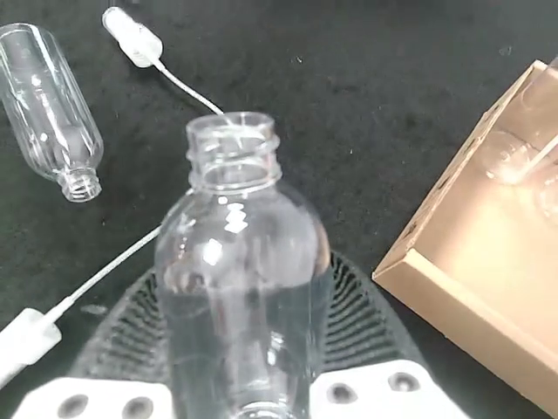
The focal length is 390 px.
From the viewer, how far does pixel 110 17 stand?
0.278m

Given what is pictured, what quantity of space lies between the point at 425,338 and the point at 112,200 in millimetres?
195

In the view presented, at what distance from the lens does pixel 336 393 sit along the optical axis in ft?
0.259

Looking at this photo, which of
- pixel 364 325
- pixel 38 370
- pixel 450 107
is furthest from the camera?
pixel 450 107

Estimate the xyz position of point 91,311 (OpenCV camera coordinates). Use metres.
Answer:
(-0.098, 0.057, 0.213)

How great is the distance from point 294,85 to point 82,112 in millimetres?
136

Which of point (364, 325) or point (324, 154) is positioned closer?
point (364, 325)

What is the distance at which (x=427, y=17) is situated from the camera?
307 mm

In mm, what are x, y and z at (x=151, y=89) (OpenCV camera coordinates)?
(-83, -77, 267)

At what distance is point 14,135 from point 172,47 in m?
0.118

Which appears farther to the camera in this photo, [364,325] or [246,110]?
[246,110]

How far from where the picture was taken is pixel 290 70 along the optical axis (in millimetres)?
280

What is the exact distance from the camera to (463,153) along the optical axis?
23.8 centimetres

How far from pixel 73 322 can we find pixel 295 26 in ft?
0.804

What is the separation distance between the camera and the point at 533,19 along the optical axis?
0.311 meters

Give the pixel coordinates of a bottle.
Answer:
(236, 253)

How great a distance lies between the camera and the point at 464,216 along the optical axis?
0.244 m

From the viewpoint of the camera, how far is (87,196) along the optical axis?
22.5 cm
